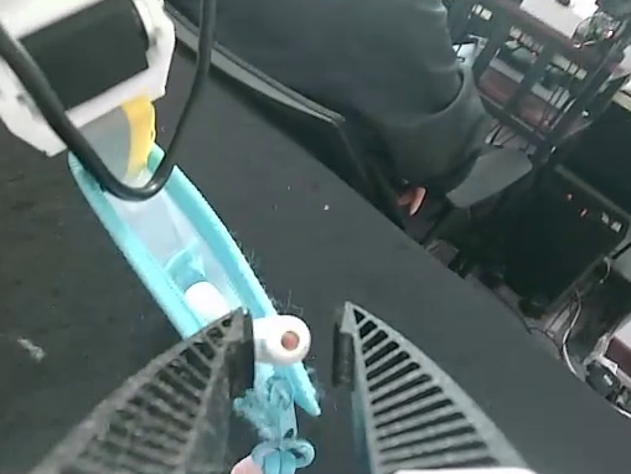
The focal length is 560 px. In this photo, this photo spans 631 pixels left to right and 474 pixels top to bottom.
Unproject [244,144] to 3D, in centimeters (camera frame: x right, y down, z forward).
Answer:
(-6.7, -8.7, 52.7)

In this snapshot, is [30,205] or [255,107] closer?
[30,205]

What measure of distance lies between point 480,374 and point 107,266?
0.931 feet

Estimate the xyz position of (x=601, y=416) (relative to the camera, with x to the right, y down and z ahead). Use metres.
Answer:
(0.224, 0.140, 0.440)

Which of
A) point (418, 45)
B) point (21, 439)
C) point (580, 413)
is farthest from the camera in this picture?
point (418, 45)

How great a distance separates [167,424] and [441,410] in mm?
45

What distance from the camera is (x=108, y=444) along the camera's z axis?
8.5 cm

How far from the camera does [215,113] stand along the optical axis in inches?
21.45

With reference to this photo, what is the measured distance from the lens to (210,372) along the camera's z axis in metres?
0.106

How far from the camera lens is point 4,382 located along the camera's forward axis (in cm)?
30.7

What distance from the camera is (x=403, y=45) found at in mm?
621

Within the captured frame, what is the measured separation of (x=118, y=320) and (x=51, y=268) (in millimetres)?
57

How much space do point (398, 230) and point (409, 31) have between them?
0.802 ft

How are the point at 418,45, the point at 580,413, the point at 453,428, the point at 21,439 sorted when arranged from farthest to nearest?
the point at 418,45 → the point at 580,413 → the point at 21,439 → the point at 453,428

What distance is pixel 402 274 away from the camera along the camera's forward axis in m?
0.475

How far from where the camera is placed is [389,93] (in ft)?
2.133

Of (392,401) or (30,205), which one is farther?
(30,205)

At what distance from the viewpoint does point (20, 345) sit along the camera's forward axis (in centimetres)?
32.4

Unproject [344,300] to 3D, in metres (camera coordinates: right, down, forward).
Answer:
(0.022, 0.049, 0.432)

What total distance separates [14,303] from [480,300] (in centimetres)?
35.6

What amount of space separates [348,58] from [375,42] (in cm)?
3.3

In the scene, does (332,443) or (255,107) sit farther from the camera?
(255,107)

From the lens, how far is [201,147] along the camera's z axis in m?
0.501
